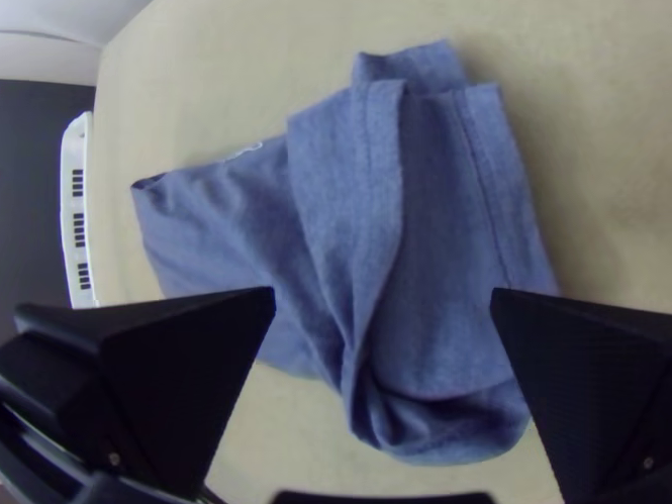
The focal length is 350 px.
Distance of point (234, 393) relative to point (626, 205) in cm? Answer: About 17.2 cm
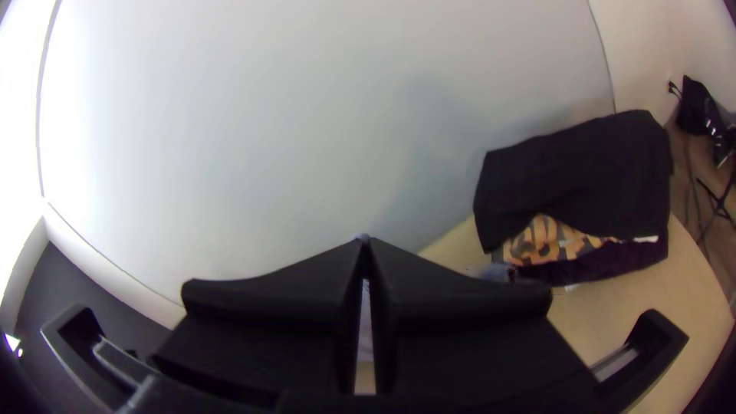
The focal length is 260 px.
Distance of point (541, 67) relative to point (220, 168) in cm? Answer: About 78.4 cm
